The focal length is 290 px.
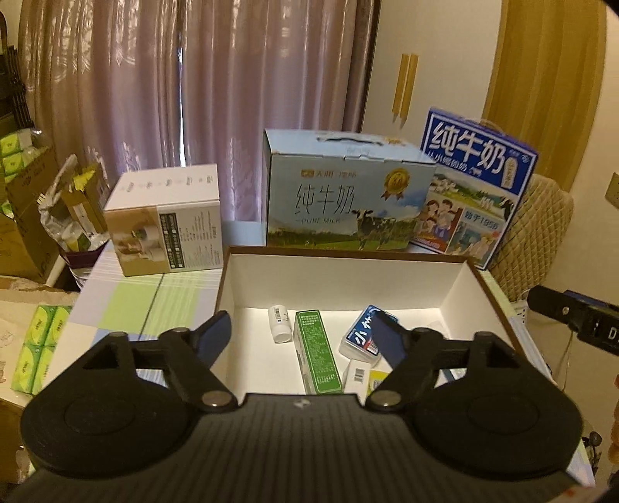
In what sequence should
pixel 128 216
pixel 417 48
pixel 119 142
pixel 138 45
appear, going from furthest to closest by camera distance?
pixel 119 142 → pixel 138 45 → pixel 417 48 → pixel 128 216

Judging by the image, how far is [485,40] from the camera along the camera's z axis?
1.360ft

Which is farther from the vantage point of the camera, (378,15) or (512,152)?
(378,15)

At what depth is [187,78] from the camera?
3.375ft

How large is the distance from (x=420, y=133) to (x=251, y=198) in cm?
94.9

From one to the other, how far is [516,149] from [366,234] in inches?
12.81

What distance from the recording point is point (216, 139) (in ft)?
4.123

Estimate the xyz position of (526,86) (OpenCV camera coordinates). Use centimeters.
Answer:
(51.0, -36.3, 43.1)

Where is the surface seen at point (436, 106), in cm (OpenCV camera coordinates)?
(36.1, -37.3, 65.1)

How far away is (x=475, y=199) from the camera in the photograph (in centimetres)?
47.4

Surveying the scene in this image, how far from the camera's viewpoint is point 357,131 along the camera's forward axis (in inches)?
50.36

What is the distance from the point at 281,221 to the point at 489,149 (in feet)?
1.280

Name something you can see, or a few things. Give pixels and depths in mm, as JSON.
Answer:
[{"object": "green carton", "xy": [316, 356], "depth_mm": 303}, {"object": "small white bottle", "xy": [279, 323], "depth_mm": 370}, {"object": "open white box", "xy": [348, 277], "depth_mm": 383}, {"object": "blue tissue pack", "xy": [360, 339], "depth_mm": 354}]

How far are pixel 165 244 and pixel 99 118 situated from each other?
1.202 m

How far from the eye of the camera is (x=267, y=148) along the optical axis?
406 millimetres

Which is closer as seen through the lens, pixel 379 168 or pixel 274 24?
pixel 379 168

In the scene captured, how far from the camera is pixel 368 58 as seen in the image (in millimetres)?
1058

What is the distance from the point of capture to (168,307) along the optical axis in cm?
39.3
